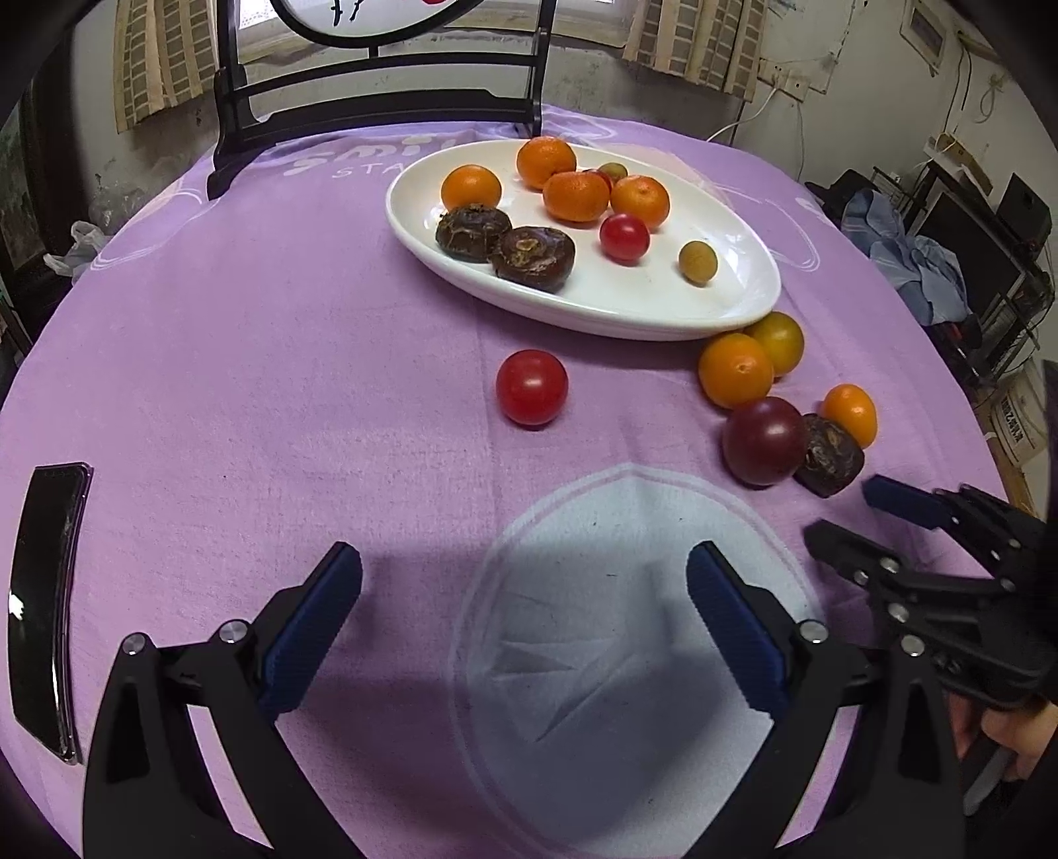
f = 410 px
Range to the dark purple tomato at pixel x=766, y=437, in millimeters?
That's 139mm.
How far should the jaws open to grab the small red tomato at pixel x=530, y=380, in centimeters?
It measures about 2.7cm.
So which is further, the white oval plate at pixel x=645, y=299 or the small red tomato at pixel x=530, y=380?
The white oval plate, by depth.
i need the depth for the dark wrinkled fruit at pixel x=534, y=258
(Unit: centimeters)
18.3cm or so.
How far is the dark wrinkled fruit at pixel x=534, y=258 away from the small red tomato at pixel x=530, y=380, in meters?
About 0.073m apart.
